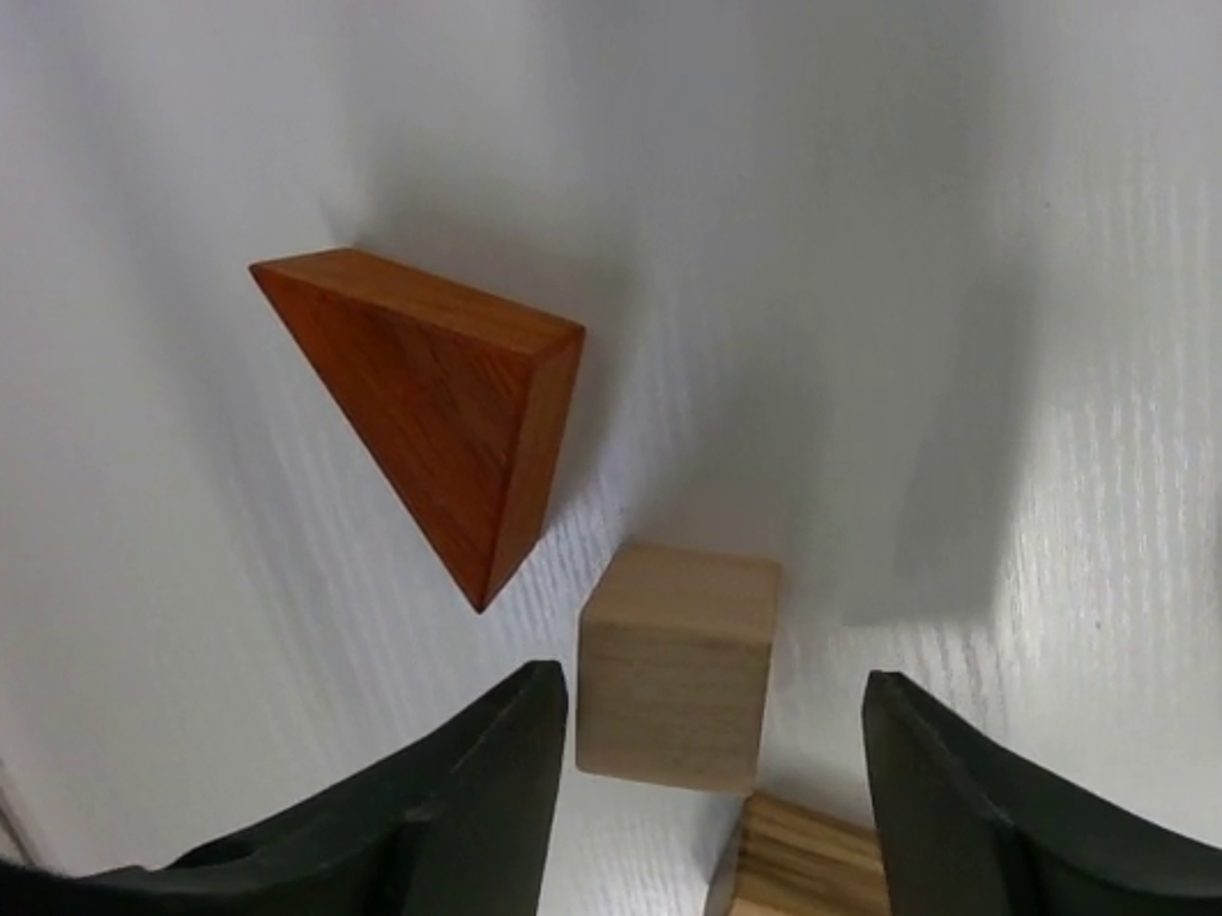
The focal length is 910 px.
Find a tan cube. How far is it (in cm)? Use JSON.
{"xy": [677, 622], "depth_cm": 13.7}
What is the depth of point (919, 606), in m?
0.161
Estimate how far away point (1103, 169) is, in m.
0.130
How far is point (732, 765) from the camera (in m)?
0.144
